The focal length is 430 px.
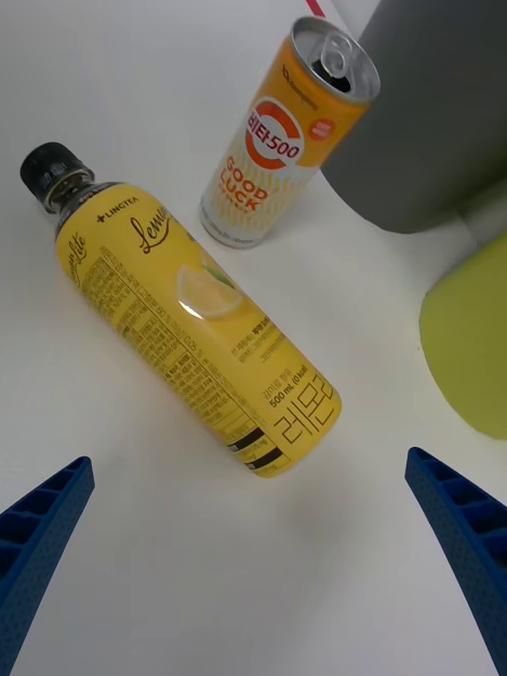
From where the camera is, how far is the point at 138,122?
311mm

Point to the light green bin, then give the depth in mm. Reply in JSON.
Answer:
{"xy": [472, 341], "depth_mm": 312}

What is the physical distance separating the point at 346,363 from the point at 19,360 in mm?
212

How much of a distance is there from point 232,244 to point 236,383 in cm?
13.1

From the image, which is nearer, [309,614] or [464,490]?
[464,490]

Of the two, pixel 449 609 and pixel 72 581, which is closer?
pixel 72 581

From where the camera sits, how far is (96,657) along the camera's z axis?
18.6 centimetres

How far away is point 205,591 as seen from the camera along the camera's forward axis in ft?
0.705

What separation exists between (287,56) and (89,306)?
0.539 feet

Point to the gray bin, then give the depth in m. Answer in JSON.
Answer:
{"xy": [436, 115], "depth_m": 0.294}

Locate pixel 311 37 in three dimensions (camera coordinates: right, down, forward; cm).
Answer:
(2.8, -14.4, 20.2)

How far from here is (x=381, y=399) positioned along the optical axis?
12.36 inches

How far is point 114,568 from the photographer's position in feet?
0.660

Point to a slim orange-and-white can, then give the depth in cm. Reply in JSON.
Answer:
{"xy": [285, 137], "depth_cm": 21.8}

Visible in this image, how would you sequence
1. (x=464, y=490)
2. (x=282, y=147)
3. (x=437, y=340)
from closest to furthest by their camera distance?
(x=464, y=490)
(x=282, y=147)
(x=437, y=340)

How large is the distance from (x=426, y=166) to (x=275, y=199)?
0.477ft

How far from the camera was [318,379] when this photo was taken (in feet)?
0.720

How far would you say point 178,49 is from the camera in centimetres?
36.0

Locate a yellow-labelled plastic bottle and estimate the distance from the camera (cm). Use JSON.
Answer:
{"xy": [187, 320], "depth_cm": 19.9}

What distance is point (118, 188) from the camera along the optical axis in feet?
0.679

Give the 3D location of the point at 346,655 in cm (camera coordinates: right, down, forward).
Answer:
(5.2, 17.8, 23.3)
